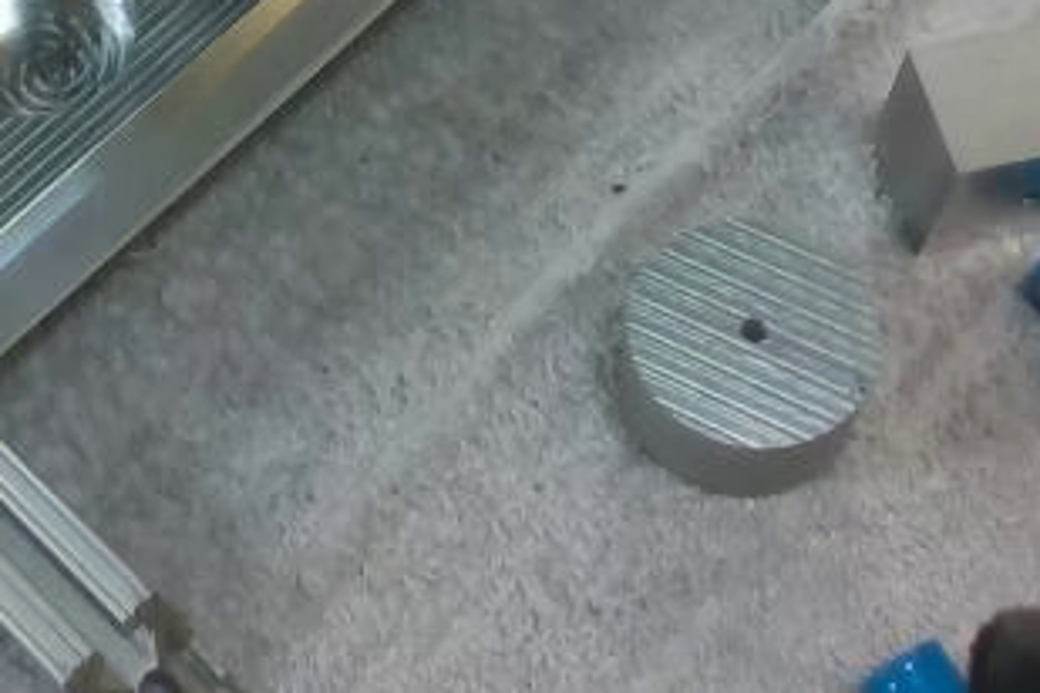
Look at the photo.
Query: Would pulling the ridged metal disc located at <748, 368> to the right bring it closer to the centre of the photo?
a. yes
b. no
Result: b
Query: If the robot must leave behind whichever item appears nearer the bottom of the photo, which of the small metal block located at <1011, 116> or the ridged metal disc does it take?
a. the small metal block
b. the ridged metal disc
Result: a
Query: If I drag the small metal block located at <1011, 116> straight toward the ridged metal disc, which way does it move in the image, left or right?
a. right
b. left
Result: b
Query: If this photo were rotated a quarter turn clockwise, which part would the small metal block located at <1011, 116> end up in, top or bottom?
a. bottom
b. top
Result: a
